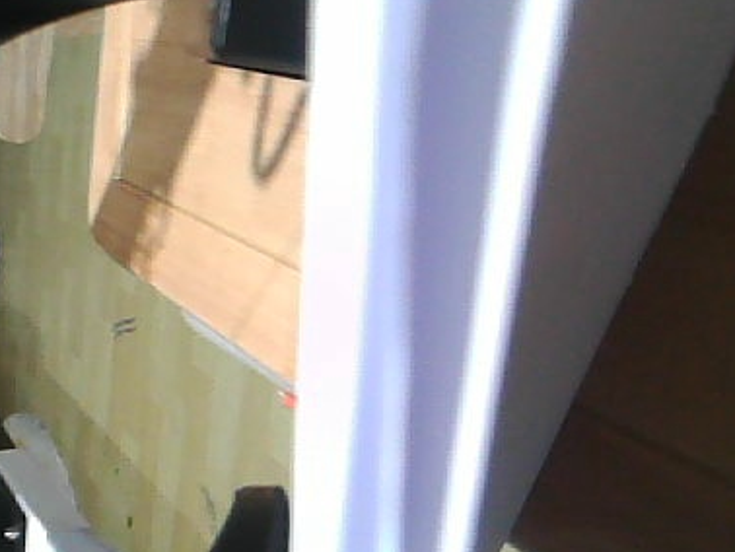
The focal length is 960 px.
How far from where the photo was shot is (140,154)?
0.424 meters

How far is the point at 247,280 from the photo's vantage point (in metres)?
0.337

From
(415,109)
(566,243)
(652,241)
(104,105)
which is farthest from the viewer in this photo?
(104,105)

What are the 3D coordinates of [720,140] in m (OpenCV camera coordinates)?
(0.065, -0.025, 0.186)

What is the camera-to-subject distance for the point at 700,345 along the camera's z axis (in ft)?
0.618

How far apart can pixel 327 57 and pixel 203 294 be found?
311 mm

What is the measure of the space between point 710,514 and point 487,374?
138 millimetres

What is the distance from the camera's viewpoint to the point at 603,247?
0.535 feet

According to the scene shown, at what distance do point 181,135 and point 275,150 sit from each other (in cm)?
8.1

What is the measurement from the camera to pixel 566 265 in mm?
147

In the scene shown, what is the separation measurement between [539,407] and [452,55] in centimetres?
12.4

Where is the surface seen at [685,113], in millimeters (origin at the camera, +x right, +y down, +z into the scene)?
(54, -28, 170)

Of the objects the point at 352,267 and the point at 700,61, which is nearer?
the point at 352,267

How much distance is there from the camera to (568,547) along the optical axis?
0.212 metres

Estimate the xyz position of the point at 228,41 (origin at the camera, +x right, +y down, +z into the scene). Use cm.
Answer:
(-2.5, -4.2, 17.3)

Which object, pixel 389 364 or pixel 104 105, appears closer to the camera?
pixel 389 364

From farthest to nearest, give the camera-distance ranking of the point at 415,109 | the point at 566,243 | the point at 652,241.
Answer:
the point at 652,241 > the point at 566,243 > the point at 415,109

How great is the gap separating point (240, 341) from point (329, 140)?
0.272 metres

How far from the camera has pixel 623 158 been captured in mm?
148

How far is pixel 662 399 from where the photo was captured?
0.195 m

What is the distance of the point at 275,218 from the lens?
1.052ft

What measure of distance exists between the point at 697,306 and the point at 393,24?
5.73 inches

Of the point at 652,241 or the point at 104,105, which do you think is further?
the point at 104,105
